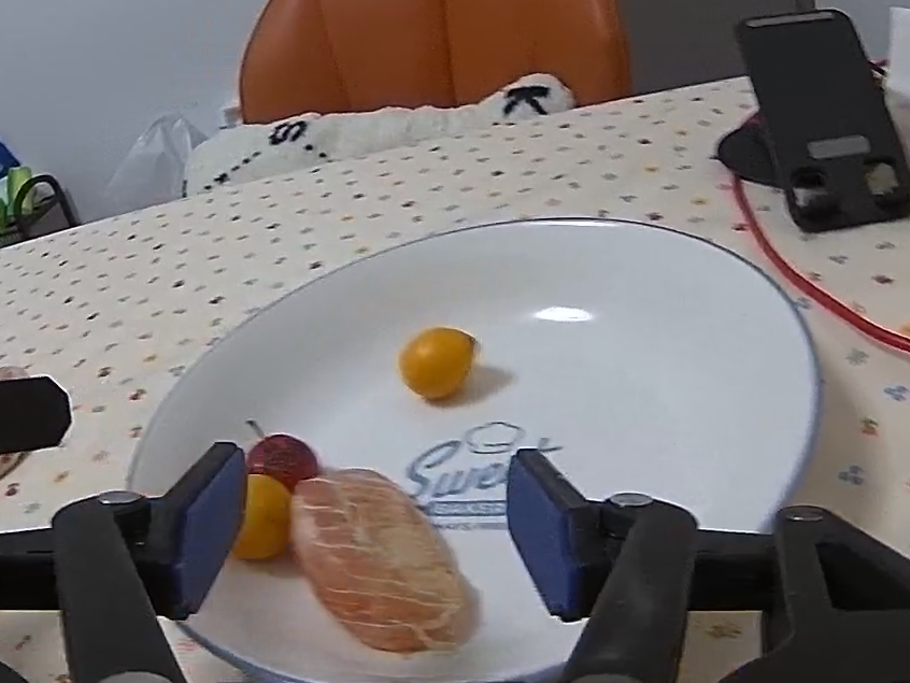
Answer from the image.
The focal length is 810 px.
The kumquat @ (438, 364) — how wide is it in reality? 2.5 cm
what depth is the red fruit @ (282, 455) at 24.6 cm
Which is farther out, the kumquat @ (438, 364) or the peeled grapefruit segment @ (384, 557)? the kumquat
